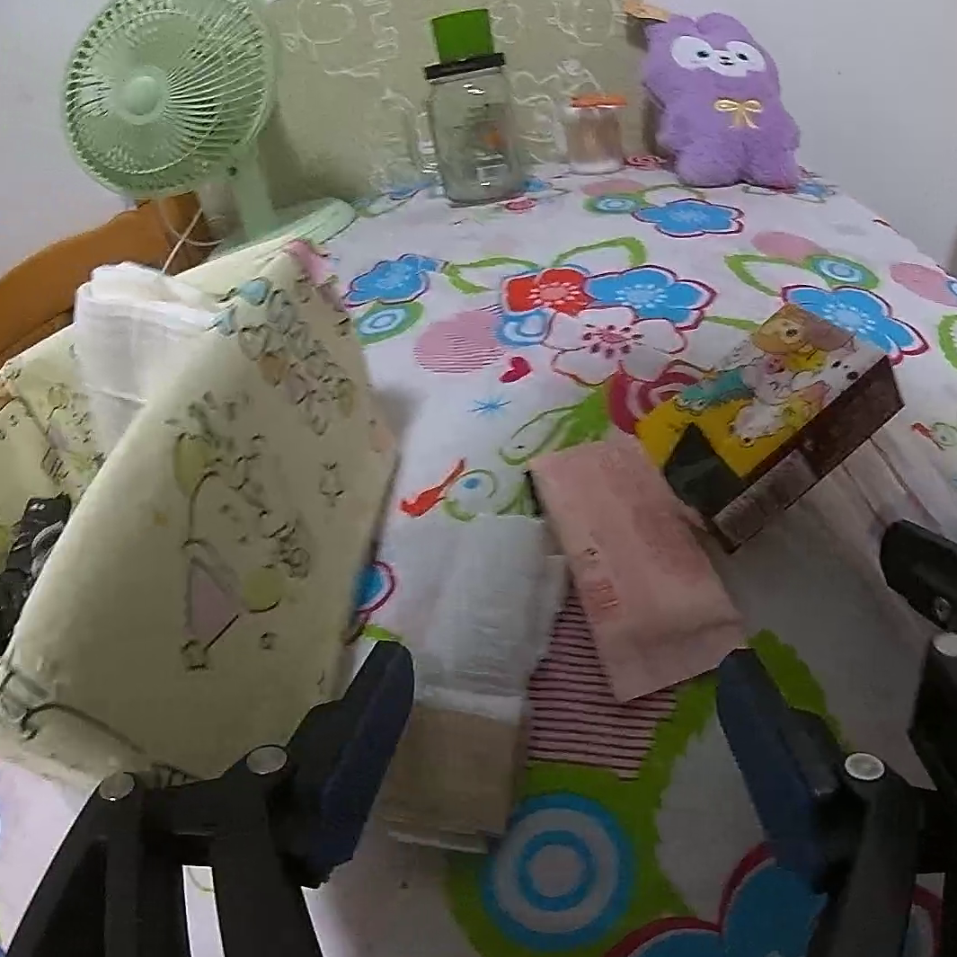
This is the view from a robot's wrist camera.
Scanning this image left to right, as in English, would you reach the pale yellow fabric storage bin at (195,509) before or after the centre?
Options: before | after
before
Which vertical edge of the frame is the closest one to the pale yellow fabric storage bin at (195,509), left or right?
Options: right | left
left
